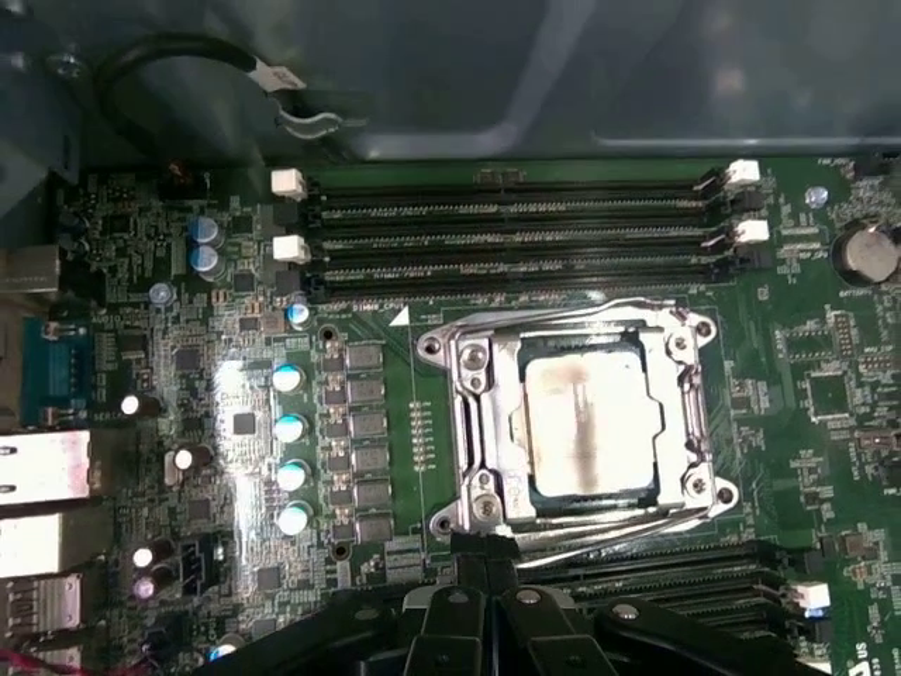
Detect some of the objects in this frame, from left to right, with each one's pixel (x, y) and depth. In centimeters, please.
- cylindrical capacitor: [138, 404], 15.8 cm
- black cable: [142, 52], 12.1 cm
- cylindrical capacitor: [149, 585], 15.2 cm
- cylindrical capacitor: [156, 551], 15.7 cm
- cylindrical capacitor: [194, 457], 16.0 cm
- cylindrical capacitor: [203, 230], 17.0 cm
- cylindrical capacitor: [204, 261], 16.9 cm
- cylindrical capacitor: [228, 644], 16.3 cm
- cylindrical capacitor: [287, 378], 16.8 cm
- cylindrical capacitor: [289, 428], 16.6 cm
- cylindrical capacitor: [292, 475], 16.4 cm
- cylindrical capacitor: [294, 518], 16.3 cm
- cylindrical capacitor: [299, 310], 17.1 cm
- green motherboard: [299, 451], 17.3 cm
- black RAM slot: [518, 252], 18.8 cm
- black RAM slot: [651, 217], 19.5 cm
- black RAM slot: [682, 275], 19.4 cm
- black RAM slot: [696, 189], 19.7 cm
- cylindrical capacitor: [863, 255], 19.9 cm

